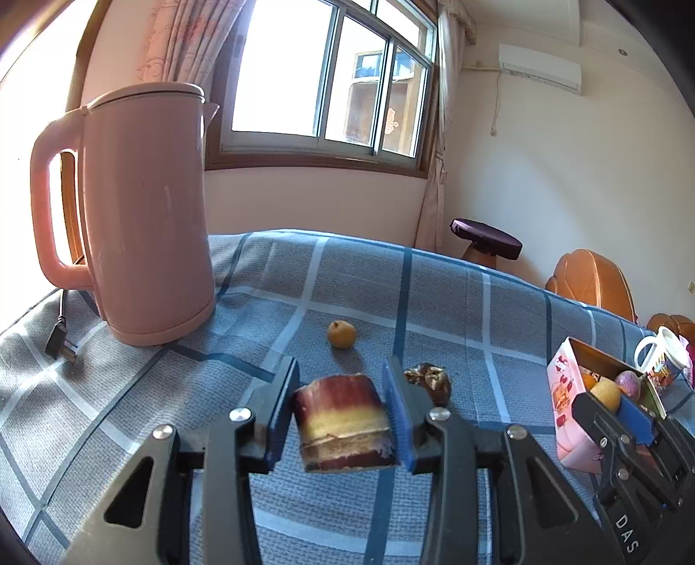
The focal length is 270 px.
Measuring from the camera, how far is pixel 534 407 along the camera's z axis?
7.58 inches

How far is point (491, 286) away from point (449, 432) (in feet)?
0.903

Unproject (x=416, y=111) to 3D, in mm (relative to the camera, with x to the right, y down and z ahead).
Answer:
(627, -1524, 1726)

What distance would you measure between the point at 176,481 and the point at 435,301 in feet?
0.929

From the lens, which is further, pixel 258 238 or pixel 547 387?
pixel 258 238

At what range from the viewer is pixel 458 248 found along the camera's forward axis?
232.2 cm

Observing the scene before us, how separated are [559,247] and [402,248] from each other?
2.367m

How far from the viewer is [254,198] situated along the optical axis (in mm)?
1019

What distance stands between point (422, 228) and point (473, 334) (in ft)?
7.067

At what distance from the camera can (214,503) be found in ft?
0.140

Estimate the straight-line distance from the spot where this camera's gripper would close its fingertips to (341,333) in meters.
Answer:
0.106

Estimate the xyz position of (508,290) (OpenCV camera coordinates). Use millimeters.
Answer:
(212, -8, 287)

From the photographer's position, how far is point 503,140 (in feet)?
5.652

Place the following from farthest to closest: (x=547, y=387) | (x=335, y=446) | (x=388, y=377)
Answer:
1. (x=547, y=387)
2. (x=388, y=377)
3. (x=335, y=446)

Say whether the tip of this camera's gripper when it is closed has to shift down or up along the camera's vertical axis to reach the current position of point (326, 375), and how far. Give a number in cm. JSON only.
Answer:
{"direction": "down", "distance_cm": 2.9}

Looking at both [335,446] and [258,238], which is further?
[258,238]

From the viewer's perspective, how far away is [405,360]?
9.40 inches

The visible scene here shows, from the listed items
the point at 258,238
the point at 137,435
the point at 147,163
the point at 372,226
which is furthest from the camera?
the point at 372,226

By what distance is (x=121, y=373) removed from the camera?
0.163 meters

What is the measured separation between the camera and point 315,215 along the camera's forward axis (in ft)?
4.367

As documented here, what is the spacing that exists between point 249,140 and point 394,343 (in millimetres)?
1055

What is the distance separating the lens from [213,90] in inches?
25.45

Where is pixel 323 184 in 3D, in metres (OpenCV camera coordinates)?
(-0.084, -0.577, 1.273)

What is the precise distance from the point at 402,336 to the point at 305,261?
137mm

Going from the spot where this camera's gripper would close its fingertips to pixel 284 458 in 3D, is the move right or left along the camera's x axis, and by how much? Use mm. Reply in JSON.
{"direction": "left", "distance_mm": 34}

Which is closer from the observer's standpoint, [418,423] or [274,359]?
[418,423]

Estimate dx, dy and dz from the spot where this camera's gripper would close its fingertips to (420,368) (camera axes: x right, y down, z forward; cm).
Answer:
(6.4, 2.2, 6.8)
